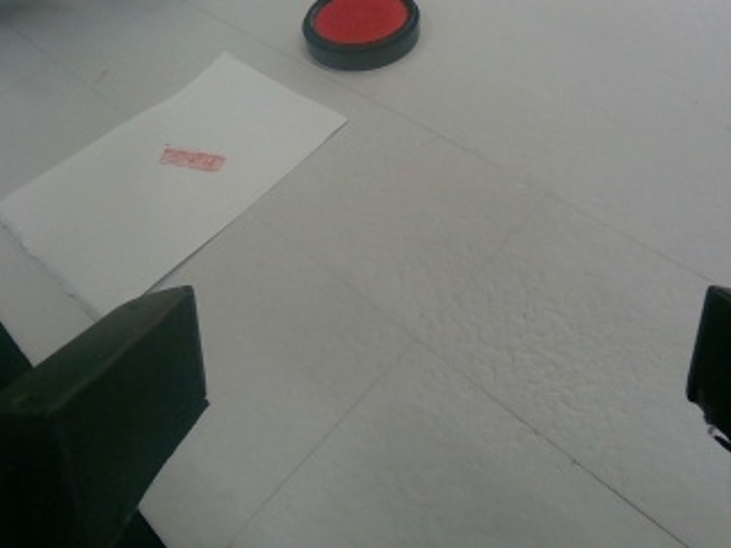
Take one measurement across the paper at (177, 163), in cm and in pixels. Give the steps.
Real span ~ 14.7 cm
Opposite edges: (49, 266), (276, 84)
Apparent span = sqrt((276 - 49)**2 + (266 - 84)**2) = 291 px
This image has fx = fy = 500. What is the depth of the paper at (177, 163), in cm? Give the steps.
Distance = focal length * real span / apparent span = 500 * 14.7 / 291 = 25.3 cm
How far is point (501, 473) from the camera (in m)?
0.16
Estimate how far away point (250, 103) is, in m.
0.27
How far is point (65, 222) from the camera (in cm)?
23.9
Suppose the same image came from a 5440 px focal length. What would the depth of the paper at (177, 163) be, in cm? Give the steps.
Distance = focal length * real span / apparent span = 5440 * 14.7 / 291 = 274.8 cm
